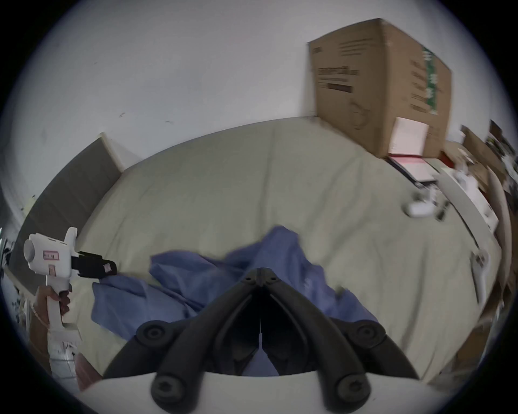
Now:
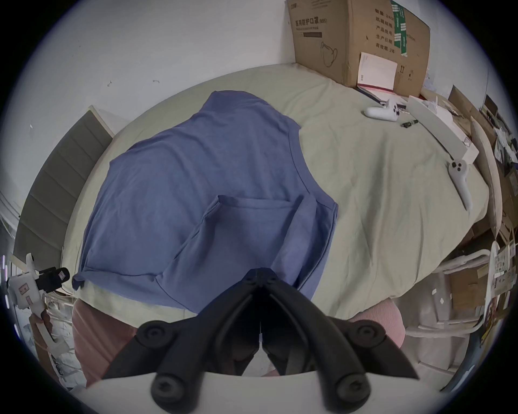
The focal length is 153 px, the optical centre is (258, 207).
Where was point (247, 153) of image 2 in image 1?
hidden
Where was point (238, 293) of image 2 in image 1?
on the gripper
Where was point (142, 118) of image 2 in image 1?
[151, 162]
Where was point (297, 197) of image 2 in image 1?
hidden
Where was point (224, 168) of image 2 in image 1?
hidden
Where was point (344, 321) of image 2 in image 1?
on the gripper
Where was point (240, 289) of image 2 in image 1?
on the gripper
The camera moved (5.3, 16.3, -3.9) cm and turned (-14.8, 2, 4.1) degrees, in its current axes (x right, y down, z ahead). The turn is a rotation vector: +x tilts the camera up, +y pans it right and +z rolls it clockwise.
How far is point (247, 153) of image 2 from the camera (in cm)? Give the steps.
Match in image 1: hidden, so can't triangulate
Depth by eye ≈ 25.9 cm
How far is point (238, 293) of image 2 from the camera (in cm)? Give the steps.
Match in image 1: it moves with the camera, so can't triangulate
Depth by eye ≈ 7.4 cm
